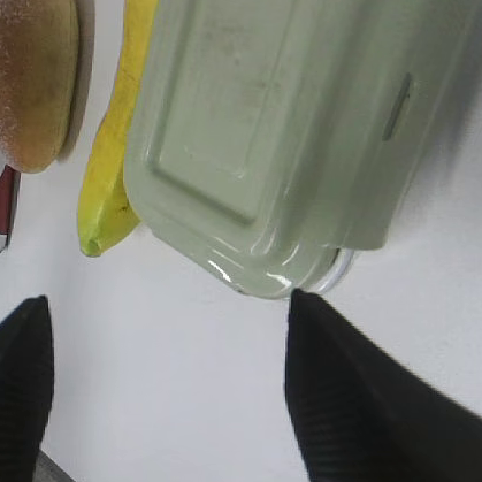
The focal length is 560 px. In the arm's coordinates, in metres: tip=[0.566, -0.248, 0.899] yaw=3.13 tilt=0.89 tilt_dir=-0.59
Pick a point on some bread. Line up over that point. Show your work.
Bread: pixel (17, 50)
Going straight down, the gripper lands at: (398, 287)
Gap right in the picture: about -0.185 m
Gap up in the picture: about 0.117 m
Picture right, in the arm's axes = (cos(yaw), sin(yaw)) = (cos(3.13), sin(3.13)) = (-1.000, 0.012)
Picture up, in the arm's axes = (-sin(yaw), cos(yaw)) = (-0.012, -1.000)
Move = gap right * picture right + gap up * picture up = -0.185 * (-1.000, 0.012) + 0.117 * (-0.012, -1.000) = (0.184, -0.119) m
Target = tip + move = (0.566, -0.248) + (0.184, -0.119) = (0.750, -0.367) m
Distance to move = sqrt(0.184^2 + (-0.119)^2) = 0.219 m
Already lined up (within 0.02 m)? 0.219 >= 0.02, so no
